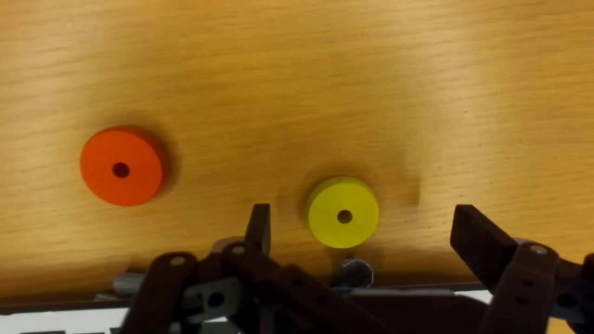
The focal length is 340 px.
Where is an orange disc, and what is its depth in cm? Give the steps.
Pixel: (122, 157)
Endpoints: (105, 201), (141, 131)
Size in the image = sqrt((141 - 105)**2 + (201 - 131)**2) = 79 px
Physical size ~ 3.7 cm
Distance from the camera = focal length * physical size / size in the image = 340 * 3.7 / 79 = 15.9 cm
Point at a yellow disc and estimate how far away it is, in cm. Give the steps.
Pixel: (343, 210)
Endpoints: (307, 212), (378, 212)
Size in the image = 378 - 307 = 71 px
Physical size ~ 3.6 cm
Distance from the camera = focal length * physical size / size in the image = 340 * 3.6 / 71 = 17.2 cm
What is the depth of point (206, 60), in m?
0.152
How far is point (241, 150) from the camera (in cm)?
16.5
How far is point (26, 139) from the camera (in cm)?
15.5
